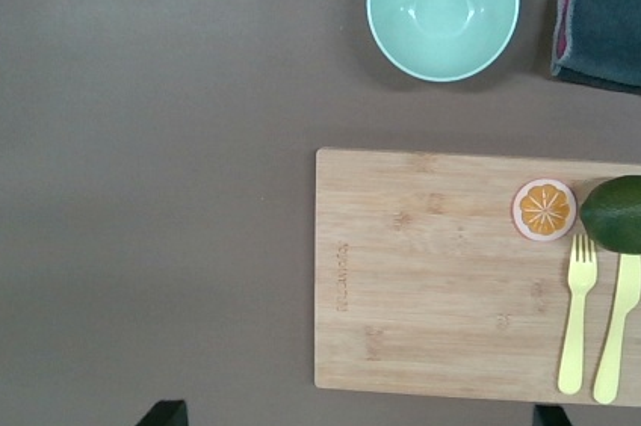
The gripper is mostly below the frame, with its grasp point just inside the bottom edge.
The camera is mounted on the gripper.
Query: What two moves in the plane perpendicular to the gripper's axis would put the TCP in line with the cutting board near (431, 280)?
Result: 0.040 m right / 0.054 m down
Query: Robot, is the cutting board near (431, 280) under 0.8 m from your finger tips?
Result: yes
